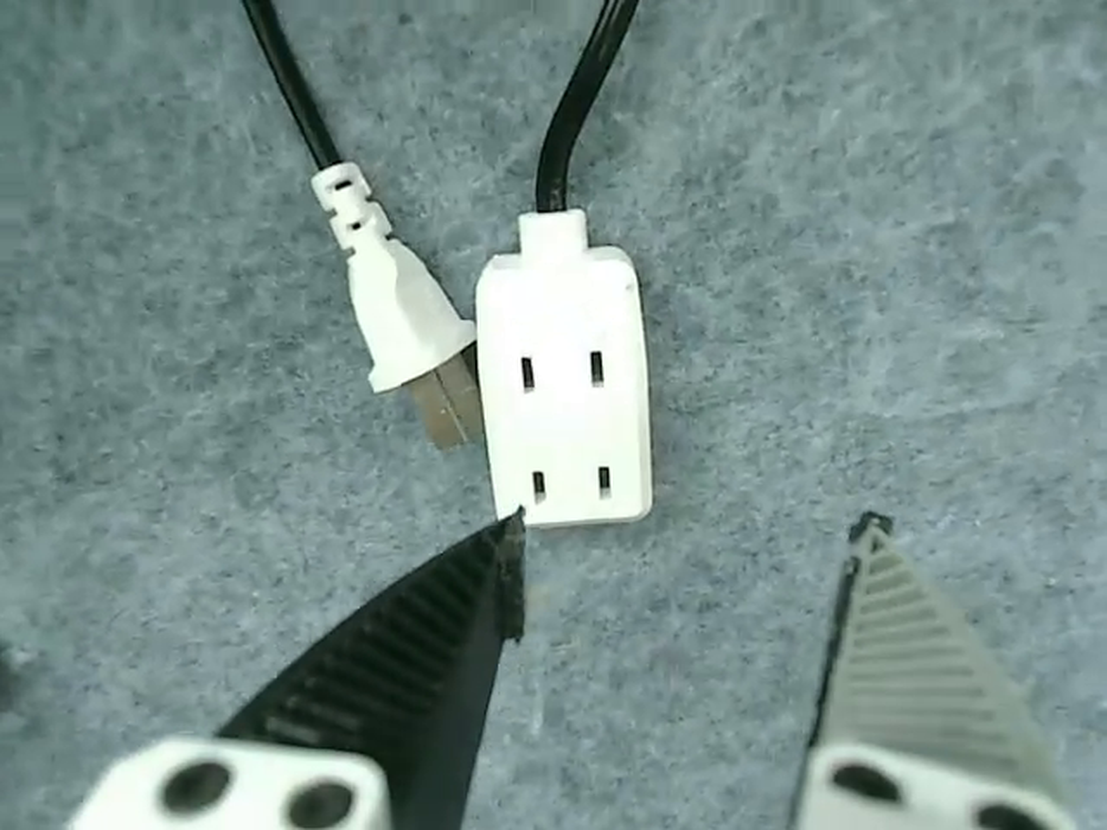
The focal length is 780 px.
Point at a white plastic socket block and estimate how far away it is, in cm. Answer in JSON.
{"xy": [559, 303], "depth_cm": 13.0}
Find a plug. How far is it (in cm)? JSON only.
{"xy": [412, 329], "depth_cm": 13.3}
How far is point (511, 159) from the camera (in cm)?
13.9
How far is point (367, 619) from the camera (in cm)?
10.2
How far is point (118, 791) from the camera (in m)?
0.071
